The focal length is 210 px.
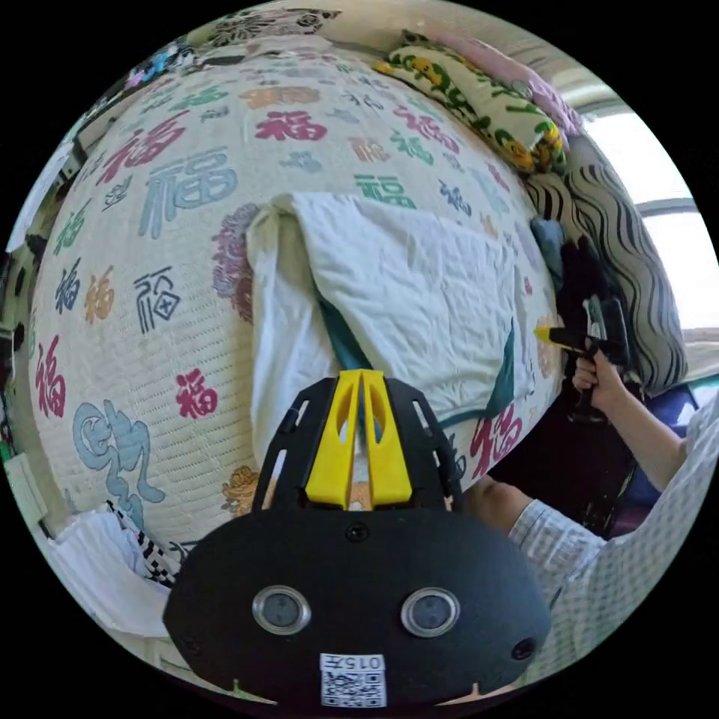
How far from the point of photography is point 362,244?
0.23m

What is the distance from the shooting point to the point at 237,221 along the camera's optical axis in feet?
0.59

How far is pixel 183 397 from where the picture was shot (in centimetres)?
16.4

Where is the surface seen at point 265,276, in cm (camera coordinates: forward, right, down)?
(19.4, -10.2, -9.3)

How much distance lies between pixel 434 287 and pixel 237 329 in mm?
253

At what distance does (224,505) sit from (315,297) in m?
0.26

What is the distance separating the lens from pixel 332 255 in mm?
212

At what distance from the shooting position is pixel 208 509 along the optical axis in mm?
166

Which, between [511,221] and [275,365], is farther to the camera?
[511,221]

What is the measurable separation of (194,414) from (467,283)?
16.23 inches

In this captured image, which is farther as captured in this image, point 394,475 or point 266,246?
point 266,246

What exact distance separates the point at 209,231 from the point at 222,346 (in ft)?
0.45

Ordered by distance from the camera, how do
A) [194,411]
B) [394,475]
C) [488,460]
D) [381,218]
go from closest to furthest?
1. [394,475]
2. [194,411]
3. [381,218]
4. [488,460]

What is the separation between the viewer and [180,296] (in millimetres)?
160

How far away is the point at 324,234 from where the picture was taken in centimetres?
20.9

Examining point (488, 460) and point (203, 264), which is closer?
point (203, 264)

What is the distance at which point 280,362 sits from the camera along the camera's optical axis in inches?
7.91

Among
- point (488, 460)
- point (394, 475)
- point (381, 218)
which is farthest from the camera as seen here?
point (488, 460)

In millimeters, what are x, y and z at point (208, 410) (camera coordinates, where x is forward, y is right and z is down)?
(175, -156, 45)

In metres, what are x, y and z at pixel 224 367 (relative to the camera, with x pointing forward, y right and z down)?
(0.183, -0.139, 0.002)

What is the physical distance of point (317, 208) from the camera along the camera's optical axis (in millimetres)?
205

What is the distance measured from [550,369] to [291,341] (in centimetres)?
67.7

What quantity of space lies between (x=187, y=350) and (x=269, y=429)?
0.381 feet
